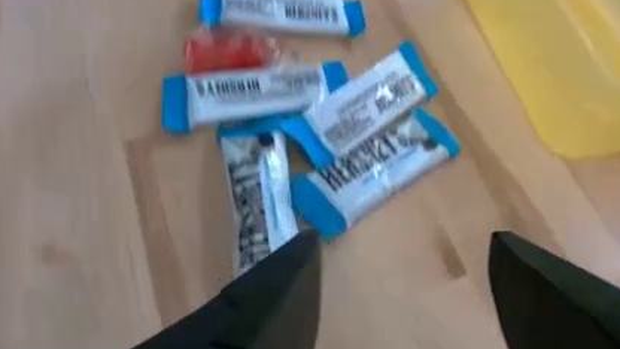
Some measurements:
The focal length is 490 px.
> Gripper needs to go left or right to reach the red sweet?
left
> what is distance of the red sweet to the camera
roughly 243 mm
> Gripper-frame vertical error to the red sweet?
up: 30 mm
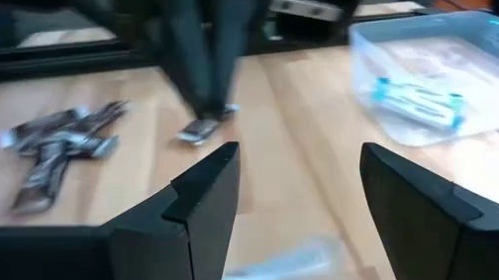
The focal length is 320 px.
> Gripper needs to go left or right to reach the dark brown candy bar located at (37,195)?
left
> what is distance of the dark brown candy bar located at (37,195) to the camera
roughly 253 mm
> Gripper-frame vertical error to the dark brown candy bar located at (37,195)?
down: 99 mm
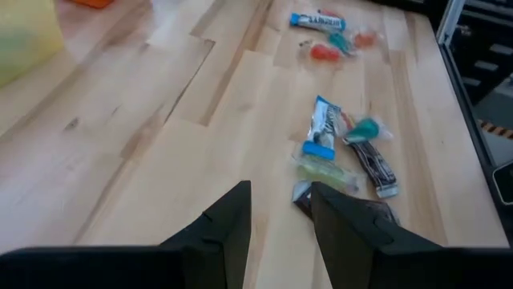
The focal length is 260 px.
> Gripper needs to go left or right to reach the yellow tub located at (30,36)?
left
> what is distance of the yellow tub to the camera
roughly 281 mm
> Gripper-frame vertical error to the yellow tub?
up: 73 mm
